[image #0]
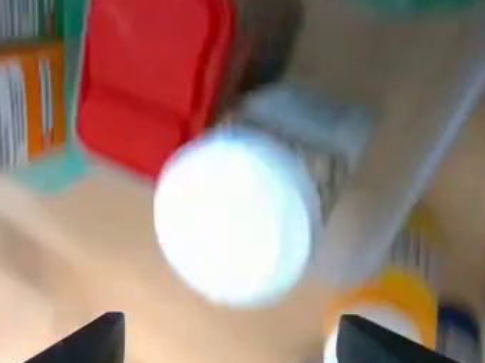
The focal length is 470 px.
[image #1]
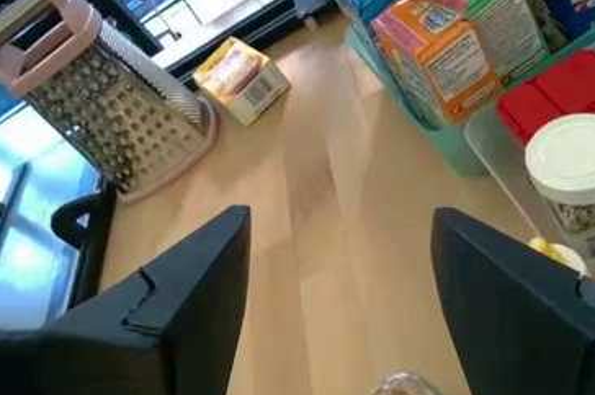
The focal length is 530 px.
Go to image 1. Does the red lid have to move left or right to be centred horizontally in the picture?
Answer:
left
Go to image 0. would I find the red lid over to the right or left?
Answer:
left
